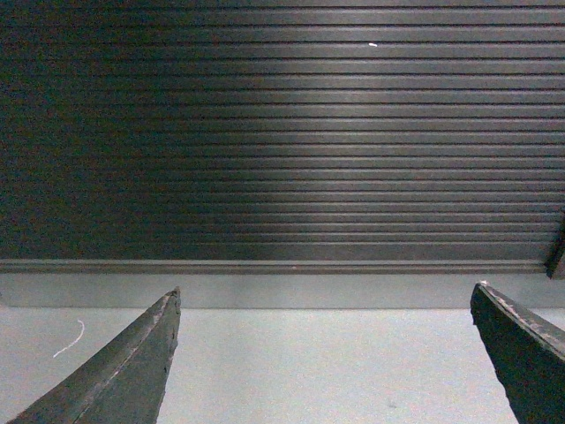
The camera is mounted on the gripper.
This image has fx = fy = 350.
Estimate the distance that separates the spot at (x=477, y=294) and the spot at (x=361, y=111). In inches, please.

roughly 20.1 inches

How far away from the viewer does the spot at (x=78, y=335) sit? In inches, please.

Depth: 32.0 inches.

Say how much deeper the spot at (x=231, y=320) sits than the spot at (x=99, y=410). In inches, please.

I'd say 31.0 inches.

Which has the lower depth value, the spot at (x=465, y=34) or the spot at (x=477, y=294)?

Closer: the spot at (x=477, y=294)

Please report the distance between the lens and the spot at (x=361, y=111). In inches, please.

The camera is 22.2 inches from the spot at (x=361, y=111).

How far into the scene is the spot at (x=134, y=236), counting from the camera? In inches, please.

27.3 inches.

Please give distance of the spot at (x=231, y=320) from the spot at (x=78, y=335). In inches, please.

That's roughly 13.8 inches.

